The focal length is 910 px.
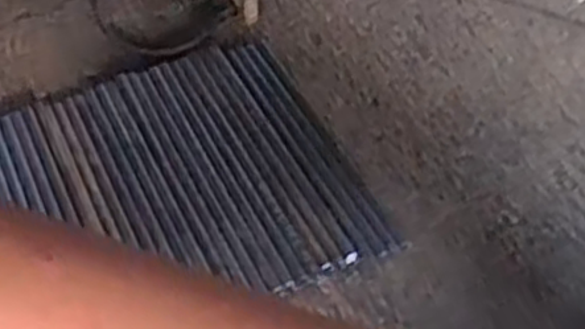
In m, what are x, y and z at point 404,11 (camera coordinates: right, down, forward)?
(0.124, -0.171, 1.023)

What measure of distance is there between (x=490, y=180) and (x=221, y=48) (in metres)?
0.310

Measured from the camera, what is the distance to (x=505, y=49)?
999mm

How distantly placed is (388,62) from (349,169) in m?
0.147

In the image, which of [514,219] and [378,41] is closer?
[514,219]

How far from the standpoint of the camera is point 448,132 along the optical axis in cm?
92.3

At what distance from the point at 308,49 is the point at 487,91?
0.622ft

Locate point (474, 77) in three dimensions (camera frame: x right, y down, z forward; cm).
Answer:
(18.9, -9.2, 97.0)

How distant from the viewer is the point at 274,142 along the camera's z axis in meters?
0.900

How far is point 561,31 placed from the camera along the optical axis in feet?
3.339

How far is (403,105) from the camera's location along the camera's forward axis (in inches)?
37.13

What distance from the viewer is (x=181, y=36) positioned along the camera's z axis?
39.14 inches

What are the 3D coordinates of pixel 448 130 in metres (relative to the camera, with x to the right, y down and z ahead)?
(0.154, -0.035, 0.924)

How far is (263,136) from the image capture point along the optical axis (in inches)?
35.33

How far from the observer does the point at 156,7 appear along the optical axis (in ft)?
3.328

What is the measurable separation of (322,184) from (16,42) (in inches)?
15.82

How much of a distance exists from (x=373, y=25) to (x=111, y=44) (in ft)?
0.964

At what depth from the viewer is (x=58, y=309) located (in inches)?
7.24

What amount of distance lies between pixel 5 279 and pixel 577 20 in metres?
0.946
